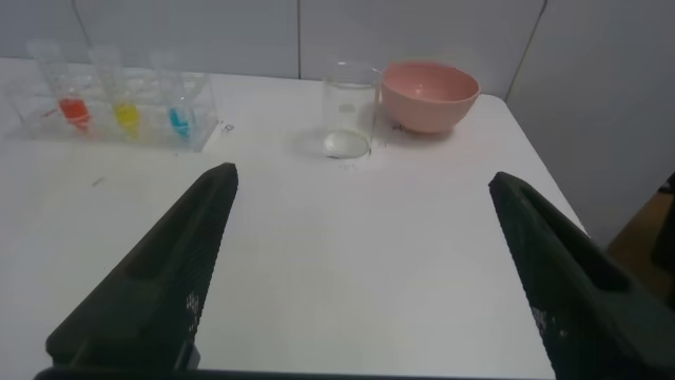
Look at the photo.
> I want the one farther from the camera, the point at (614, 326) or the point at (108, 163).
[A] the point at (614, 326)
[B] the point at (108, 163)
[B]
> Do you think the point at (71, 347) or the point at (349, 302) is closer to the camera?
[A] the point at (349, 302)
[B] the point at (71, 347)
[B]
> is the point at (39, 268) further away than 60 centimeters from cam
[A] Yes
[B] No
[B]
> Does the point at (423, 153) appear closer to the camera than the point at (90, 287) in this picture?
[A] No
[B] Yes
[A]
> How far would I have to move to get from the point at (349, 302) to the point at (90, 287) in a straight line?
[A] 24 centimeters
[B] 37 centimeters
[A]
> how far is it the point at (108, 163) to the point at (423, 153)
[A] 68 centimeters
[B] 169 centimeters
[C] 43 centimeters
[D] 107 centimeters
[C]
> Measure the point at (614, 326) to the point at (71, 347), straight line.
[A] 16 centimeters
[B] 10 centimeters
[B]
